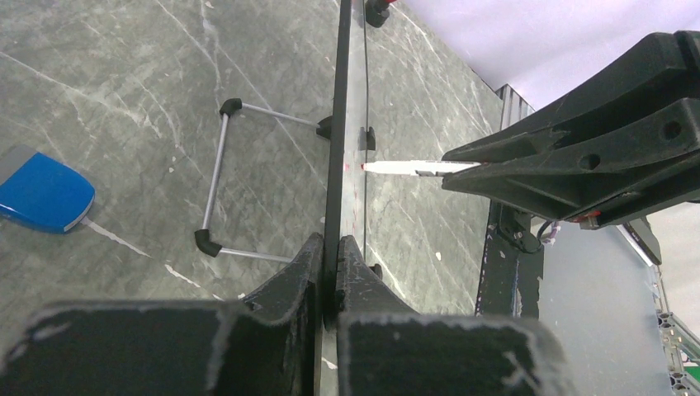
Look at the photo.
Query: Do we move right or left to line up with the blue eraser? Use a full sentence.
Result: To center on the blue eraser, the arm must translate left.
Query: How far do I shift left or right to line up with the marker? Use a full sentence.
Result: The horizontal offset in the image from the tool tip to the marker is 4.3 cm right.
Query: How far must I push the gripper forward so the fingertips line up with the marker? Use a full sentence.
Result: The along-axis distance from the fingertips to the marker works out to 7.4 cm.
